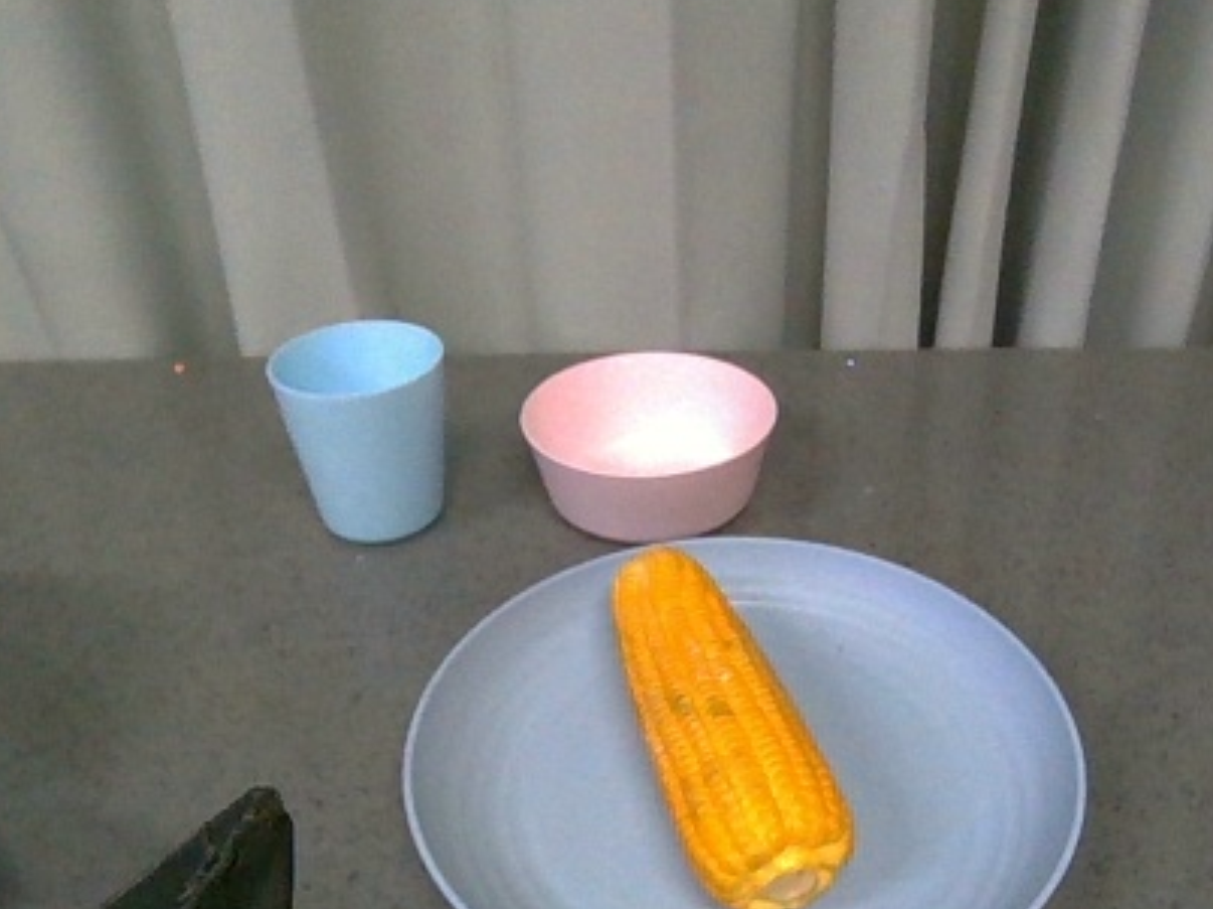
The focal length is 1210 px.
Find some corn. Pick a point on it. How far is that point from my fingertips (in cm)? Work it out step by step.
Where the fingertips would meet: pixel (780, 815), depth ≈ 10.0 cm
Corn: pixel (761, 816), depth ≈ 35.0 cm
Forward = object depth − fingertip depth = 35.0 − 10.0 = 25.0 cm
Right of the fingertips ≈ 1.4 cm
Down from the fingertips ≈ 5.6 cm
Total distance = √(forward² + right² + down²) = √(25.0² + 1.4² + 5.6²) = 25.7 cm
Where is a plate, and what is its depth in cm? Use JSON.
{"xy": [942, 726], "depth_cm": 43.5}
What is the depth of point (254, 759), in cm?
43.5
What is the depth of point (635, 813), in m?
0.403
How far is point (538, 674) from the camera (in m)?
0.450
